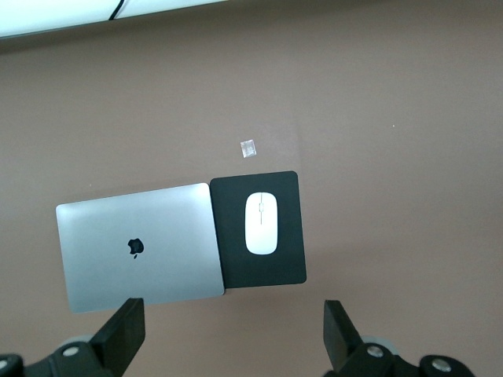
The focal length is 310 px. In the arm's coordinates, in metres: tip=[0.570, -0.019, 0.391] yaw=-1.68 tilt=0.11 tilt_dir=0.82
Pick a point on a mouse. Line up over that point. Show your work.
Mouse: pixel (261, 212)
Going straight down, the gripper lands at: (267, 220)
Offset right in the picture: about -0.011 m
Offset up in the picture: about 0.015 m
Picture right, in the arm's axes = (cos(yaw), sin(yaw)) = (cos(-1.68), sin(-1.68)) = (-0.109, -0.994)
Picture up, in the arm's axes = (-sin(yaw), cos(yaw)) = (0.994, -0.109)
Move = offset right * picture right + offset up * picture up = -0.011 * (-0.109, -0.994) + 0.015 * (0.994, -0.109) = (0.016, 0.009) m
Goal = tip + move = (0.570, -0.019) + (0.016, 0.009) = (0.586, -0.010) m
Distance to move = sqrt(0.016^2 + 0.009^2) = 0.018 m
Already lined up (within 0.02 m)? 0.018 < 0.02, so yes
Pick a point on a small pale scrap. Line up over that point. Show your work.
Small pale scrap: pixel (247, 145)
Going straight down, the gripper lands at: (267, 220)
Offset right in the picture: about -0.035 m
Offset up in the picture: about 0.137 m
Picture right, in the arm's axes = (cos(yaw), sin(yaw)) = (cos(-1.68), sin(-1.68)) = (-0.109, -0.994)
Picture up, in the arm's axes = (-sin(yaw), cos(yaw)) = (0.994, -0.109)
Move = offset right * picture right + offset up * picture up = -0.035 * (-0.109, -0.994) + 0.137 * (0.994, -0.109) = (0.140, 0.020) m
Goal = tip + move = (0.570, -0.019) + (0.140, 0.020) = (0.710, 0.001) m
Distance to move = sqrt(0.140^2 + 0.020^2) = 0.141 m
Already lined up (within 0.02 m)? 0.141 >= 0.02, so no
